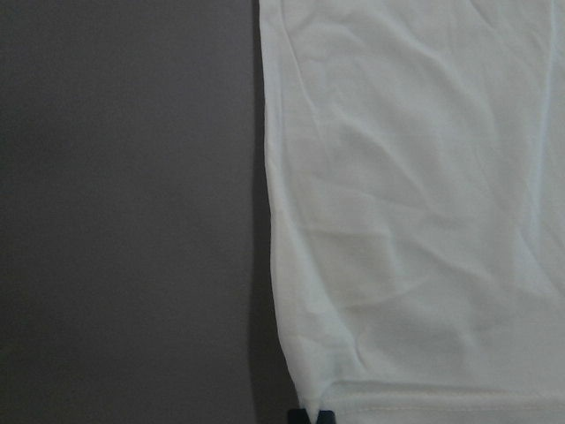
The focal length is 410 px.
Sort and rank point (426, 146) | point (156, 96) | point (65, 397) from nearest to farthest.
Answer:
1. point (65, 397)
2. point (156, 96)
3. point (426, 146)

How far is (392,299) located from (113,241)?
0.122 meters

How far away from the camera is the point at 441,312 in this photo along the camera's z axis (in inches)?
7.42

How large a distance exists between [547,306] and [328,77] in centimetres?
15.3

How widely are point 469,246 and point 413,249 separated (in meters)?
0.029

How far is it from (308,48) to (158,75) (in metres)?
0.070

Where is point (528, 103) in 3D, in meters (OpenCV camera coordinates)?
(0.127, -0.057, 0.212)

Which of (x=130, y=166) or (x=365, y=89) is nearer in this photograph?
(x=130, y=166)

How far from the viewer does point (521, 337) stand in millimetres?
195

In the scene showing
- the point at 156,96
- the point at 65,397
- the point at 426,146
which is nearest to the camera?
the point at 65,397

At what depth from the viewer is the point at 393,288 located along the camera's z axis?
185mm

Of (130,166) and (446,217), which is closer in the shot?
(130,166)

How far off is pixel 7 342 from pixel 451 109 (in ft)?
0.716

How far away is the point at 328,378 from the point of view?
17.1 centimetres

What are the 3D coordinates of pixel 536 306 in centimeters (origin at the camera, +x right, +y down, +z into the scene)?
(12.2, 4.4, 19.8)

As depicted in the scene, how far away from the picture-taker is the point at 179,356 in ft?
0.543

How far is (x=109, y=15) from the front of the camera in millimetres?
177

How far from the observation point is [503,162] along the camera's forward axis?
20.5cm

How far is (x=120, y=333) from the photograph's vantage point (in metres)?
0.162

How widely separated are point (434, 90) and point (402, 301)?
104mm

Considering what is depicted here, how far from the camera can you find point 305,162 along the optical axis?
185mm

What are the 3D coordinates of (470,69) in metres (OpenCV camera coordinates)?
(0.095, -0.073, 0.208)

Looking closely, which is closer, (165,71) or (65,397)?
(65,397)
